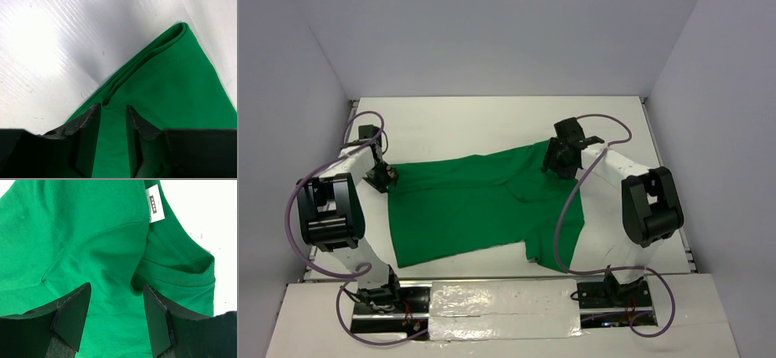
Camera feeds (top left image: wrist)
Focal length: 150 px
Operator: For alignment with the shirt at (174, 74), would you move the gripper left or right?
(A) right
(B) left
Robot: (A) right
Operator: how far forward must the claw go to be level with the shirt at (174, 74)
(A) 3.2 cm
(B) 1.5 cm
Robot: (A) 3.2 cm
